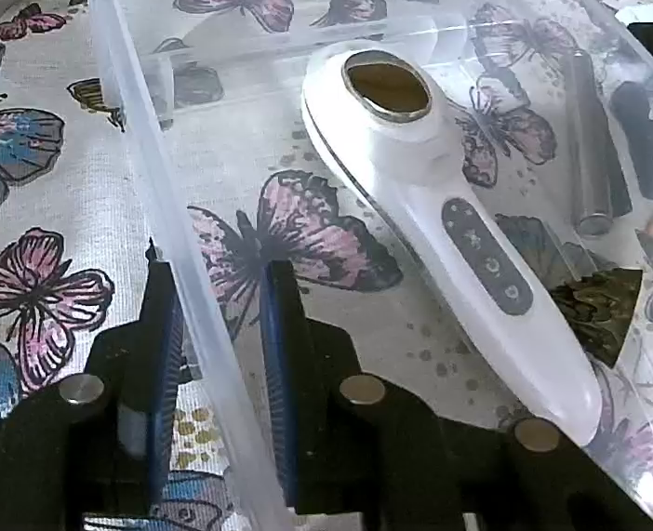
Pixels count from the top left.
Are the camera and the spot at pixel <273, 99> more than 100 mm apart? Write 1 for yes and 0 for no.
1
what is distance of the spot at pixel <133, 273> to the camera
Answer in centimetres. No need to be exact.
The estimated depth of the spot at pixel <133, 273> from the camera is 16 cm.
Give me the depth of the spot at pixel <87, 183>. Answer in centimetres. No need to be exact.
The spot at pixel <87, 183> is at a depth of 18 cm.
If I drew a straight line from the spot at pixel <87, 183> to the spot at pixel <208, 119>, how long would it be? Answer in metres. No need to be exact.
The straight-line distance between the spot at pixel <87, 183> and the spot at pixel <208, 119> is 0.05 m.
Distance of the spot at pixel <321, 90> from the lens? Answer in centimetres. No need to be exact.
The spot at pixel <321, 90> lies at roughly 17 cm from the camera.
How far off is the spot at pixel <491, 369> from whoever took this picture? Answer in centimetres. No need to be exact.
From where the picture was taken, the spot at pixel <491, 369> is about 18 cm away.
